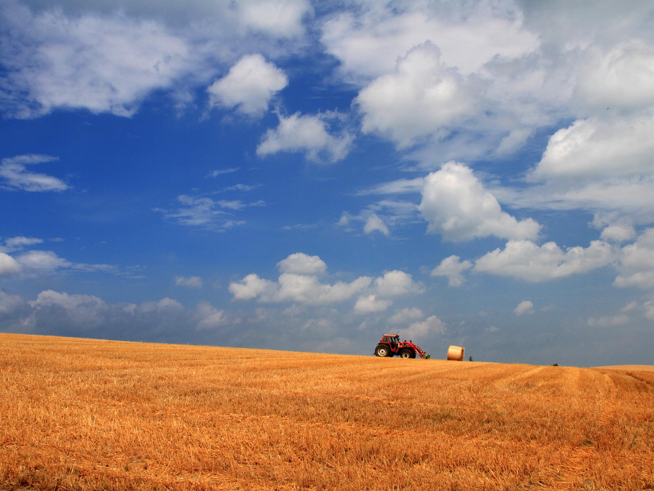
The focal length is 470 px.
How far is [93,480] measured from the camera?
21.4ft

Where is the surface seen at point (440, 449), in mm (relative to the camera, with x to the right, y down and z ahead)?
(1974, 3559, 8133)

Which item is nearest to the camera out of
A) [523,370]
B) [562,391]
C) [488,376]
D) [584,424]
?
[584,424]

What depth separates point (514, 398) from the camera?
14258 mm

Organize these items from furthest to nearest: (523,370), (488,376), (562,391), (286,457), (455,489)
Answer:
(523,370) > (488,376) > (562,391) > (286,457) > (455,489)

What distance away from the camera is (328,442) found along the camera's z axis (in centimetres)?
833

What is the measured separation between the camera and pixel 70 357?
76.2ft

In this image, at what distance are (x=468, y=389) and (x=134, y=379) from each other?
11686 millimetres

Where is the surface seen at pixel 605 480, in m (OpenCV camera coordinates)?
(4.09, 3.44, 6.82)

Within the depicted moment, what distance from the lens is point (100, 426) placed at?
931cm

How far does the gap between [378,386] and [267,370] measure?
684 centimetres

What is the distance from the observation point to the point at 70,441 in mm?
8359

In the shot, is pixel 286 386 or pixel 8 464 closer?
pixel 8 464

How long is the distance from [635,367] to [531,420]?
4903 centimetres

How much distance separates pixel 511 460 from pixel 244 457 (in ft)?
14.2

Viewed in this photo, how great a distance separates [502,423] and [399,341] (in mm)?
33019

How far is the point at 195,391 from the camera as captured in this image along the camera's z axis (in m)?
13.9

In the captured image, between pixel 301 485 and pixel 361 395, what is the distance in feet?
26.1

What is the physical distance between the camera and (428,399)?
44.9ft

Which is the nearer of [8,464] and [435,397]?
[8,464]

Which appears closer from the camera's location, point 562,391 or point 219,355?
point 562,391

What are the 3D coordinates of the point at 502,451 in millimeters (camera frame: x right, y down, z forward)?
(3090, 3623, 8195)

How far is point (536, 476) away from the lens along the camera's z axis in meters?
7.03
